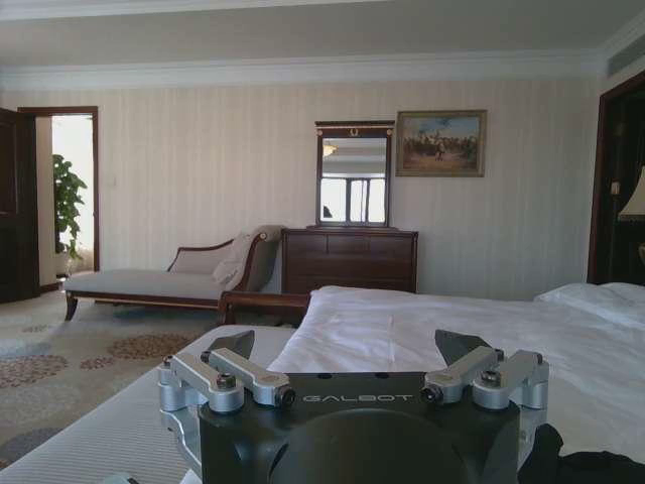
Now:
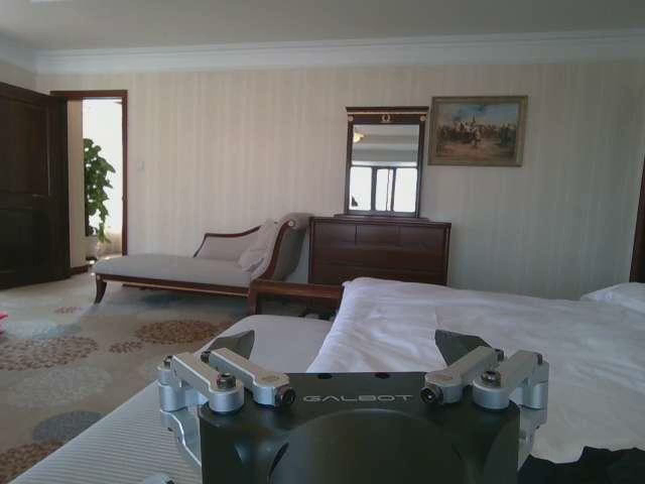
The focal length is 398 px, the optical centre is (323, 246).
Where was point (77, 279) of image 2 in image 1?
[46, 297]
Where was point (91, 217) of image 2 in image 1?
[61, 233]
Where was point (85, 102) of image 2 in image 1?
[54, 118]
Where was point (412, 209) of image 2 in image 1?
[382, 219]
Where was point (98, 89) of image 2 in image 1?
[67, 105]
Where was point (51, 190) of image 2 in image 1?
[19, 206]
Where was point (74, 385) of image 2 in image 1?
[42, 403]
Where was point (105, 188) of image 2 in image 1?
[76, 204]
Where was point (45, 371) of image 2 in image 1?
[12, 390]
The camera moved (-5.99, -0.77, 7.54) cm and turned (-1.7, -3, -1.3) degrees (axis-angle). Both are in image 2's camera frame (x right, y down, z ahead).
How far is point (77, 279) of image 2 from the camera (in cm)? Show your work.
Same point in image 1: (46, 297)
Lens distortion: small
With the camera's turn undone = (46, 297) rotated by (1.7, 3, 1.3) degrees = (76, 278)
Shift in x = 76 - 77 = -1 px, too small to triangulate
Estimated depth ≈ 439.1 cm
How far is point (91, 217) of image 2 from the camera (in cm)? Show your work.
Same point in image 1: (61, 233)
Lens distortion: small
With the camera's turn undone = (61, 233) rotated by (1.7, 3, 1.3) degrees = (90, 216)
Shift in x = 90 - 91 = -1 px, too small to triangulate
Estimated depth ≈ 474.5 cm
